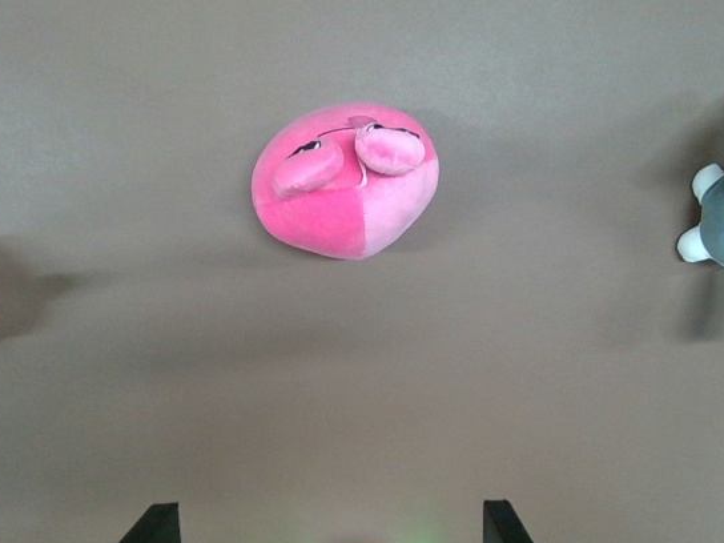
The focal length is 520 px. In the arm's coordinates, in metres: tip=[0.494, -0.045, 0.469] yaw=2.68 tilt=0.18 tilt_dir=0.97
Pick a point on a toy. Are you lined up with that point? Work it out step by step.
Toy: at (344, 179)
Where the gripper would land: (362, 256)
Offset right in the picture ≈ -0.011 m
Offset up in the picture ≈ 0.094 m
Picture right, in the arm's axes = (cos(yaw), sin(yaw)) = (cos(2.68), sin(2.68)) = (-0.895, 0.445)
Picture up, in the arm's axes = (-sin(yaw), cos(yaw)) = (-0.445, -0.895)
Move = offset right · picture right + offset up · picture up = -0.011 · (-0.895, 0.445) + 0.094 · (-0.445, -0.895) = (-0.032, -0.089) m
Goal = tip + move = (0.494, -0.045) + (-0.032, -0.089) = (0.462, -0.134) m
Length of the move = √((-0.032)² + (-0.089)²) = 0.095 m
Lined up (within 0.02 m)? 0.095 ≥ 0.02, so no
